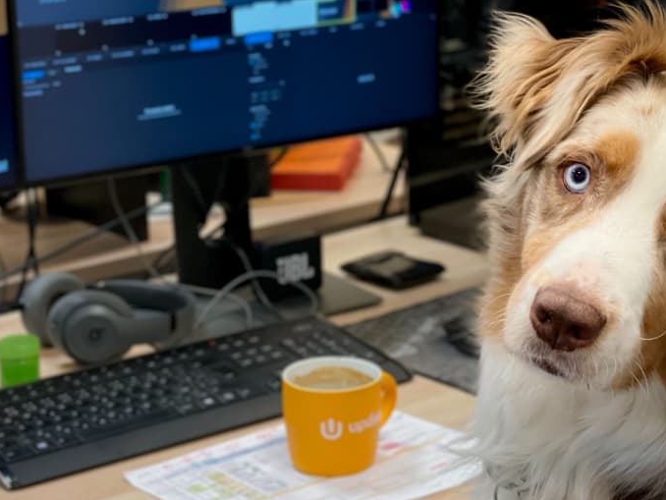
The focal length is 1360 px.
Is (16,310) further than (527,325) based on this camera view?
Yes

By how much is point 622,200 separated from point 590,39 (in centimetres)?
19

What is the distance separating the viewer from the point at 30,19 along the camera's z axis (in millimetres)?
1698

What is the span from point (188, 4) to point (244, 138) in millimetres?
211

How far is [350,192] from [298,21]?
1.91ft

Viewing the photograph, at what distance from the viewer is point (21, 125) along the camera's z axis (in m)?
1.73

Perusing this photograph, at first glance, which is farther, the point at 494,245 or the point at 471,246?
the point at 471,246

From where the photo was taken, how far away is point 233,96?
6.18ft

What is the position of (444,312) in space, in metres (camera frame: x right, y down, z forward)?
(0.16, 0.09, 1.91)

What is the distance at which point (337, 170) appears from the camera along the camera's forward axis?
2.43 m

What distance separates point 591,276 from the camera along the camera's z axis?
43.9 inches

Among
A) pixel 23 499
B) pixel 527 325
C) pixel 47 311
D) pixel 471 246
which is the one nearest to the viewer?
pixel 527 325

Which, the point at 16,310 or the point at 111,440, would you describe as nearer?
the point at 111,440

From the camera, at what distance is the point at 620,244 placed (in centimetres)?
114

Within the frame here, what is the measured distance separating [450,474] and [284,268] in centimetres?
58

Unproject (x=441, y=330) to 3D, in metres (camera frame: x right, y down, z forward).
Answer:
(0.15, 0.11, 1.86)

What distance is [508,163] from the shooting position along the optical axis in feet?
4.44

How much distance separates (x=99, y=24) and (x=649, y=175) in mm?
845

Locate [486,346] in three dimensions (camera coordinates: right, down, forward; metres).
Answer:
(0.15, 0.09, 1.30)

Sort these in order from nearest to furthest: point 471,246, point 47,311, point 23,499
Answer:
point 23,499, point 47,311, point 471,246

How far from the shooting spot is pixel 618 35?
1280mm

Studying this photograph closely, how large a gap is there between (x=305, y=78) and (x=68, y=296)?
0.47 metres

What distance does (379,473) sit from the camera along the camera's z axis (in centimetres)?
148
